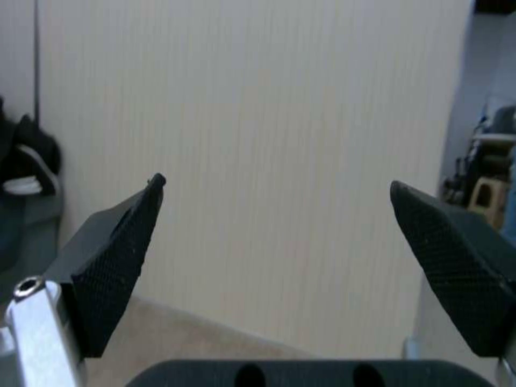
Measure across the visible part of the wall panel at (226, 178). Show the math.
Physical span ≈ 116.0 cm
Endpoints: (65, 178), (437, 178)
Span in pixels = 437 - 65 = 372 px
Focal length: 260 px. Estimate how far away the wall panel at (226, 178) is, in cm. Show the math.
Distance from the camera = focal length · physical span / span in pixels = 260 · 116.0 / 372 = 81.1 cm
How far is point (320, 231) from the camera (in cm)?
75.2
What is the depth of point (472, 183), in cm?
366.8
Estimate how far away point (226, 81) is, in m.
0.764
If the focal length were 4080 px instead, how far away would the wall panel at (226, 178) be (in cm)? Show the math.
Distance from the camera = focal length · physical span / span in pixels = 4080 · 116.0 / 372 = 1272.3 cm
